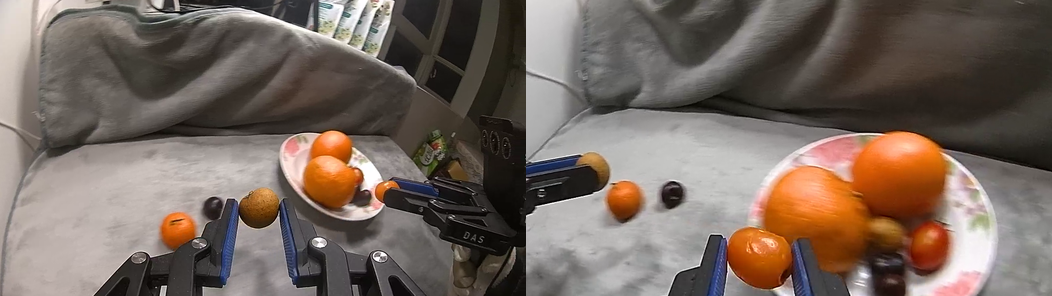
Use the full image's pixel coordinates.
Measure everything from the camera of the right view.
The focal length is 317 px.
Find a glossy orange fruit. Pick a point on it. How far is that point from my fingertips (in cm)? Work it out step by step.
Where the fingertips would meet: at (758, 253), depth ≈ 12.9 cm
Glossy orange fruit: at (758, 256), depth ≈ 12.3 cm
Forward = object depth − fingertip depth = 12.3 − 12.9 = -0.6 cm
Right of the fingertips ≈ 0.0 cm
Down from the fingertips ≈ -0.1 cm
Straight-line distance = √(forward² + right² + down²) = √((-0.6)² + 0.0² + (-0.1)²) = 0.6 cm
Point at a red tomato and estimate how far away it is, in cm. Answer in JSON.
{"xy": [929, 246], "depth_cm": 17.9}
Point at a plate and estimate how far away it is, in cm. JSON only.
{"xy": [976, 201], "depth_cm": 19.4}
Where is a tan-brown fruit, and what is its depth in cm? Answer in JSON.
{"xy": [886, 233], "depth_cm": 19.5}
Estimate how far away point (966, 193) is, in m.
0.204
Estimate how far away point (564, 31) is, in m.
0.424
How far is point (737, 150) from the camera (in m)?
0.331
